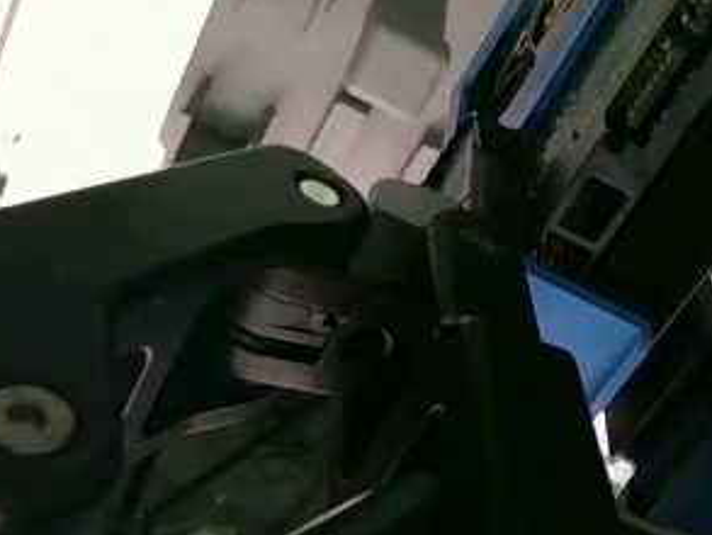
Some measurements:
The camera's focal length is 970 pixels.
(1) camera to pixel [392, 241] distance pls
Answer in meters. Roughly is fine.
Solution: Estimated at 0.12 m.
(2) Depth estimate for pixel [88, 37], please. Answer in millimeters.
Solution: Somewhere near 494 mm.
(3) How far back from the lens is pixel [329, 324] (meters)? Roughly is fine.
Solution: About 0.11 m.
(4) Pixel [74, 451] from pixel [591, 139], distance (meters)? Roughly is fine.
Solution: ~0.08 m
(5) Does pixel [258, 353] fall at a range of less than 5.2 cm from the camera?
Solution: no
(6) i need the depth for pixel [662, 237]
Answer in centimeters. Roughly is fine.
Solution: I'd estimate 12 cm.
